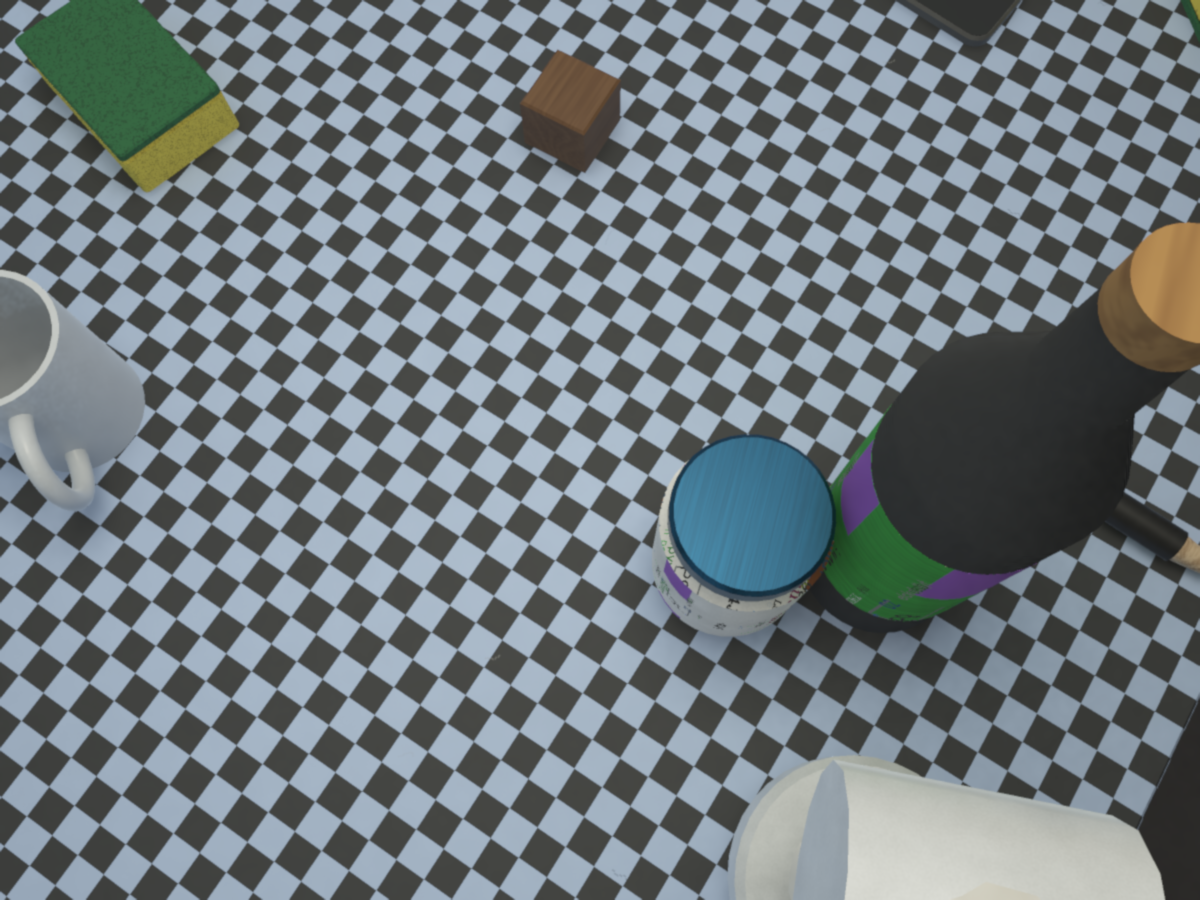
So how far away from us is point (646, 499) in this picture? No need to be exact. 54cm
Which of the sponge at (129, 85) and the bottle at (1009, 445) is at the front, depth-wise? The bottle
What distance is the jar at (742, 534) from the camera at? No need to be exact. 43cm
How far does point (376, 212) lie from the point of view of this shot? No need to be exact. 59cm
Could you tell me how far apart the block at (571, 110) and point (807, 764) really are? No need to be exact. 34cm
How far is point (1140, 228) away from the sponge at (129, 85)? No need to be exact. 54cm
